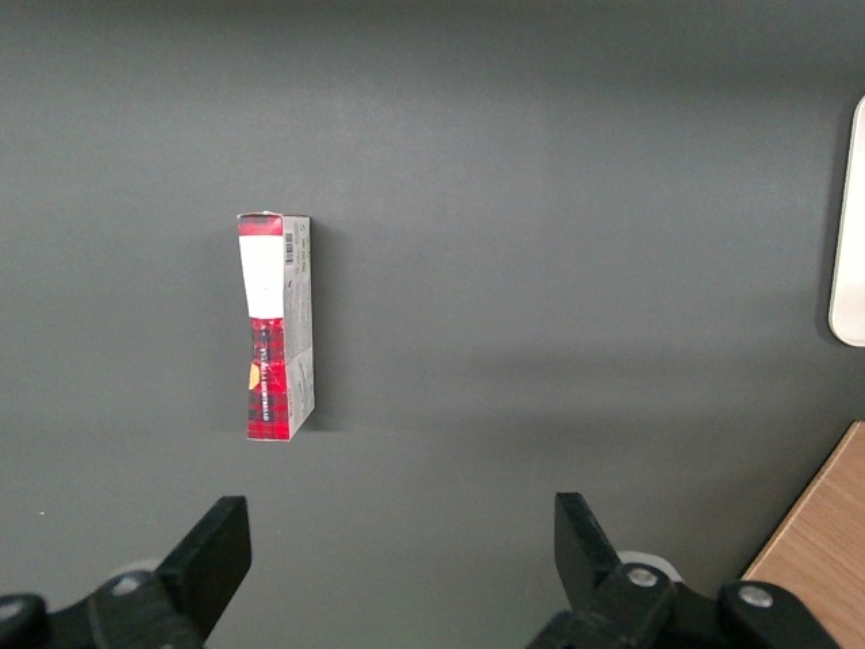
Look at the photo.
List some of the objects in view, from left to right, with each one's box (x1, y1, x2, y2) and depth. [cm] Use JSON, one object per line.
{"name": "red and white box", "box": [238, 212, 315, 441], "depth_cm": 43.9}
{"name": "brown wooden board", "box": [743, 422, 865, 648], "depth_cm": 53.4}

